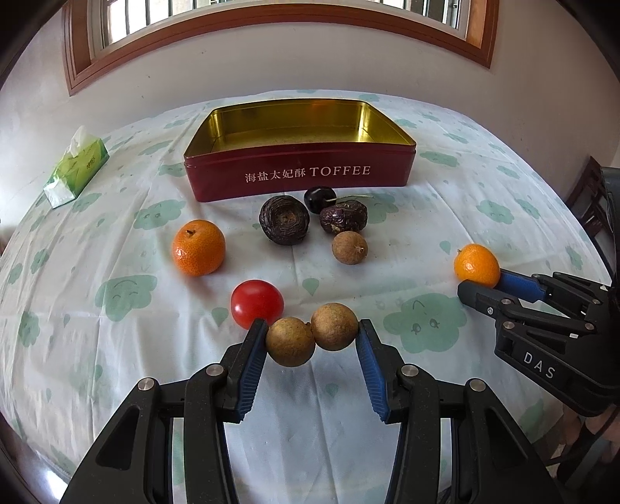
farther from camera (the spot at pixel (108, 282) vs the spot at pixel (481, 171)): The spot at pixel (481, 171)
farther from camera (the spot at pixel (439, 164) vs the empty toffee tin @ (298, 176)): The spot at pixel (439, 164)
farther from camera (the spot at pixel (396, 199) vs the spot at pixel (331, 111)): The spot at pixel (331, 111)
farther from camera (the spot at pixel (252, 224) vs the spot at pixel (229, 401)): The spot at pixel (252, 224)
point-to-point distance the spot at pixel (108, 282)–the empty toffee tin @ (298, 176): 20.4 centimeters
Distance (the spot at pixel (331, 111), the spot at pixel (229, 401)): 37.8 centimeters
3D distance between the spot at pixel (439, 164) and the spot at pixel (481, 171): 9.4 centimeters
